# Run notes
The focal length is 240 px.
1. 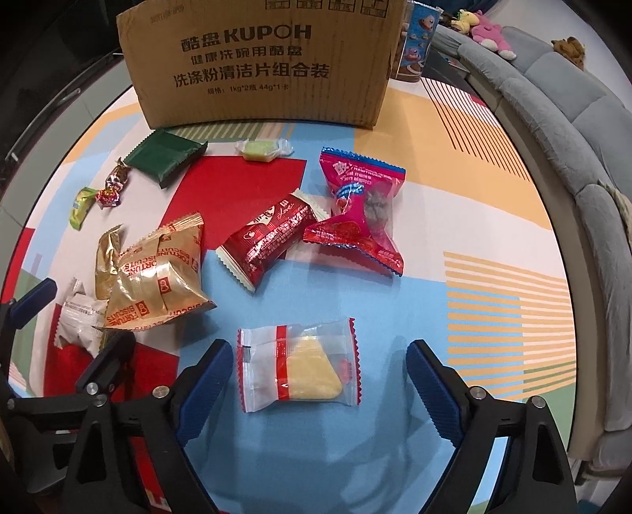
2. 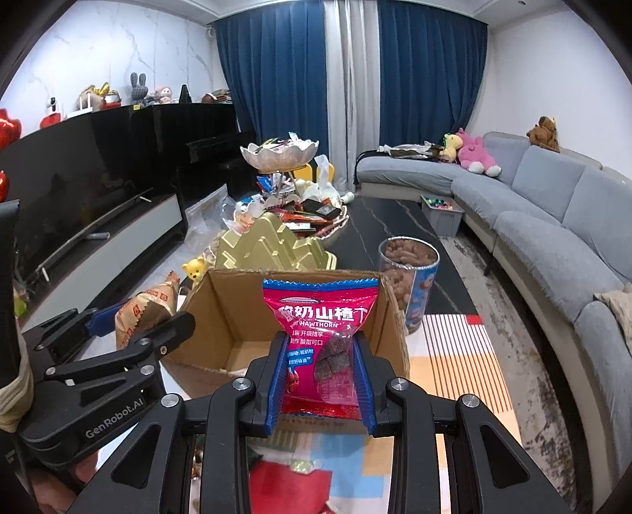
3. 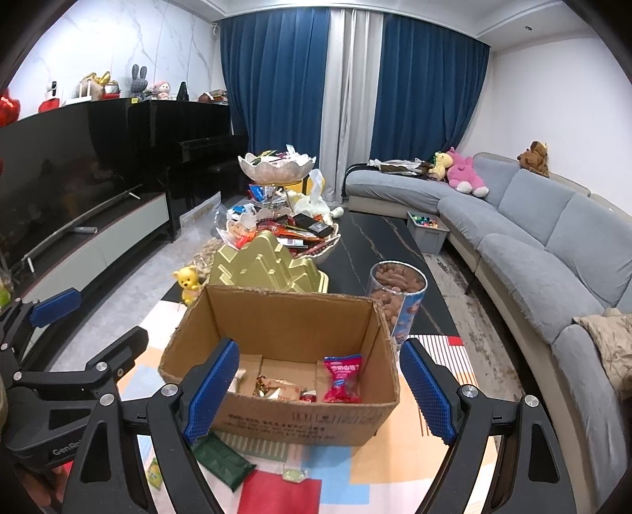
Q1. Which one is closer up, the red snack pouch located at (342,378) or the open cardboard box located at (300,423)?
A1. open cardboard box

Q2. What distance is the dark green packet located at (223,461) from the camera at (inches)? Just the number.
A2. 8.9

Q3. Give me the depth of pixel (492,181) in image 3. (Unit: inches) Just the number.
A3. 67.9

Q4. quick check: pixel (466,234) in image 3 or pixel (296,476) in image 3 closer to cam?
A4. pixel (296,476) in image 3

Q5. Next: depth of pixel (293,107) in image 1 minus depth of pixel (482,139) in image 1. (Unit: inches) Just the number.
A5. -1.9

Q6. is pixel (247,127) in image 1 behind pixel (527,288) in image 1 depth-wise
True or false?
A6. True

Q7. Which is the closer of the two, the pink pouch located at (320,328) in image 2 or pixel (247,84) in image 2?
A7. pink pouch located at (320,328) in image 2

